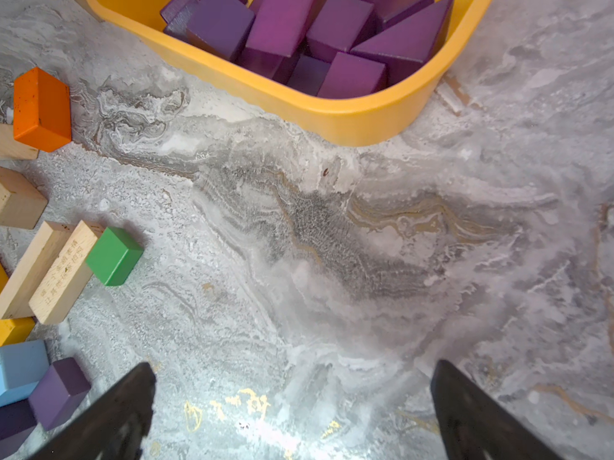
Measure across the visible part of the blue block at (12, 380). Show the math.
Real span ≈ 3.9 cm
Edge pixels: (1, 346), (19, 400)
Apparent span = √((19 − 1)² + (400 − 346)²) = 57 px
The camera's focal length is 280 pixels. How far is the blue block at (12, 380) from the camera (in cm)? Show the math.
Depth = focal length × real span / apparent span = 280 × 3.9 / 57 = 19.2 cm
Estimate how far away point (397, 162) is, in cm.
17.0
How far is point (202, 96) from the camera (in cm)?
22.4
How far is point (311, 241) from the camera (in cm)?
17.7
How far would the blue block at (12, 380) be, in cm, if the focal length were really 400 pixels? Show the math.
Depth = focal length × real span / apparent span = 400 × 3.9 / 57 = 27.4 cm
